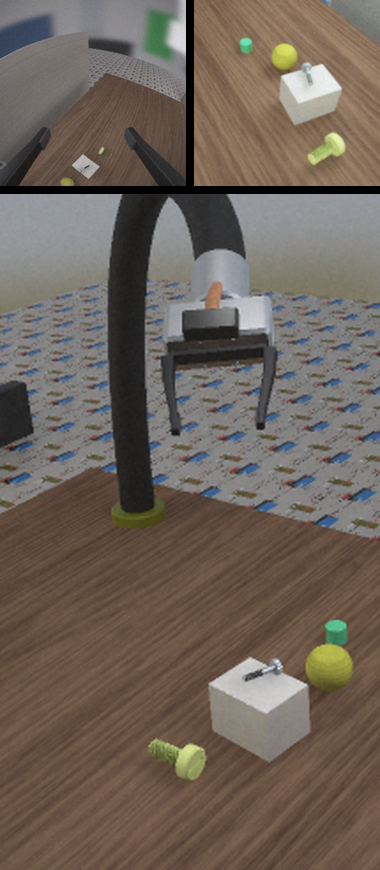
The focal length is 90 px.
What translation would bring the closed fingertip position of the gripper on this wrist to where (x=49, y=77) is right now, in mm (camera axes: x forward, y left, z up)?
(517, 308, 154)

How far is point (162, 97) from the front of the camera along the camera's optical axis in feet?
2.16

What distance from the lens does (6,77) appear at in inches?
12.40

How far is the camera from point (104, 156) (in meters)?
0.36

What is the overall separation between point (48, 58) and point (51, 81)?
6.89 inches

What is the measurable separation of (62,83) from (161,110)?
851mm

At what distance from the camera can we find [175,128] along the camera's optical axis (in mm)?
422

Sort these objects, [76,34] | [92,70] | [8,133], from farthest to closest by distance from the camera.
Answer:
[92,70] → [76,34] → [8,133]

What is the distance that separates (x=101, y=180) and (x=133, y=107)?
498mm

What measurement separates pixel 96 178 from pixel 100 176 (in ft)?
0.07

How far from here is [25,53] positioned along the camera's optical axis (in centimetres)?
36.3

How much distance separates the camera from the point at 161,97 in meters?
0.66

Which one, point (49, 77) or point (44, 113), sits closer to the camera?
point (49, 77)

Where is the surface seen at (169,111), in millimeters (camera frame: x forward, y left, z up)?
(542, -627, -146)

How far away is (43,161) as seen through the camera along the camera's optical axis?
0.31 meters

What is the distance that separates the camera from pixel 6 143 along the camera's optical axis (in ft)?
1.17

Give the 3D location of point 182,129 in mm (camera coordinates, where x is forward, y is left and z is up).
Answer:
(402, -686, -273)

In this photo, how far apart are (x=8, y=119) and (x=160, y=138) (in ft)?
3.12

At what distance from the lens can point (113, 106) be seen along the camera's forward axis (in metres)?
0.59

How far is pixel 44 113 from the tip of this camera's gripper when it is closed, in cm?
71.7

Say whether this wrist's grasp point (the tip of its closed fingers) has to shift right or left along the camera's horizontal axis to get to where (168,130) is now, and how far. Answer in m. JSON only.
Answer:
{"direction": "right", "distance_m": 0.516}

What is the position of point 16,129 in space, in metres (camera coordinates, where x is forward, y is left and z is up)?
(0.436, 0.536, -0.257)

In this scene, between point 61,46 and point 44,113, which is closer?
point 61,46

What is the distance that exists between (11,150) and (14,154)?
0.207 feet

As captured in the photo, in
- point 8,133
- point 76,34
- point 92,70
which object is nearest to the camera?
point 8,133

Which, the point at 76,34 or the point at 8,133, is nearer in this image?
the point at 8,133

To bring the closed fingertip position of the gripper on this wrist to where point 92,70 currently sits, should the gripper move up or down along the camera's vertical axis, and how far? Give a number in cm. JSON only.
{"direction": "up", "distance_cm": 75.3}
